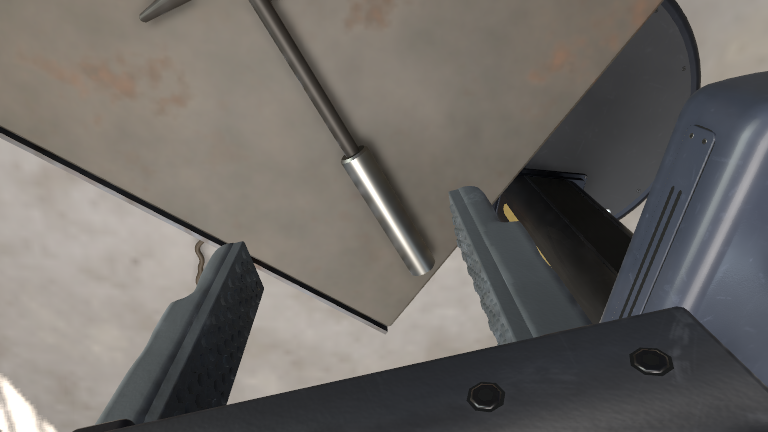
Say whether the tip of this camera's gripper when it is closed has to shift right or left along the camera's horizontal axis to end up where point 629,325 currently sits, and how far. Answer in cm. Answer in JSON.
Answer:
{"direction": "right", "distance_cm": 4.4}

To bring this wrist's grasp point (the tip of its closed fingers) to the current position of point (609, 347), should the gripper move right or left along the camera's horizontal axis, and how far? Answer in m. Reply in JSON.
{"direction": "right", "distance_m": 0.040}

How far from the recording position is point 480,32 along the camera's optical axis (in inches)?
13.23

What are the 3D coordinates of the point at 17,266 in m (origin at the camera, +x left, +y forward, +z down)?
(1.006, 1.279, 0.139)

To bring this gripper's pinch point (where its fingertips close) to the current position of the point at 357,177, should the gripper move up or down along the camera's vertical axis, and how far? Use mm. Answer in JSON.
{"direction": "up", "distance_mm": 38}

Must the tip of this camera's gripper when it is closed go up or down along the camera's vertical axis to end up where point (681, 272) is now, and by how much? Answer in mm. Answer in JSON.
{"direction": "down", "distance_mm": 30}

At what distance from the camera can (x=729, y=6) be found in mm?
1086

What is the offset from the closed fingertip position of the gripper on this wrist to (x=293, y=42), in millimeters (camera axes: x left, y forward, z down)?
(52, 164, -128)

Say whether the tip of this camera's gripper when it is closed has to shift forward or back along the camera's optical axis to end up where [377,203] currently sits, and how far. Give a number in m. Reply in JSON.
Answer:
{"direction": "forward", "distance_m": 0.208}

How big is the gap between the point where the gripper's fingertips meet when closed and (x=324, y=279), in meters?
0.272

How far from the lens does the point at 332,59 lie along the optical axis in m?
0.339

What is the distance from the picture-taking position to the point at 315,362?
1481mm

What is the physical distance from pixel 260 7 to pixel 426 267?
0.231m

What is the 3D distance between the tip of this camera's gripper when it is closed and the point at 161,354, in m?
0.068

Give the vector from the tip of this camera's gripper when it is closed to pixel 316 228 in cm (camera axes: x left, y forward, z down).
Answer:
(4.7, 24.1, 0.2)

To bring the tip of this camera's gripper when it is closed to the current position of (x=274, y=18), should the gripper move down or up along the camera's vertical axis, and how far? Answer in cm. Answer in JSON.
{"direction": "up", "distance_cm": 14.0}

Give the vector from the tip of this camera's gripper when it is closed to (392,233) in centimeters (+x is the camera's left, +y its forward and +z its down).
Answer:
(-1.7, 22.1, 0.6)

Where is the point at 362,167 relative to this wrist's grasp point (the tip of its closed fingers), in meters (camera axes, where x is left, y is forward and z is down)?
(0.006, 0.195, -0.045)

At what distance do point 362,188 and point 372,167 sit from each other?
18 mm
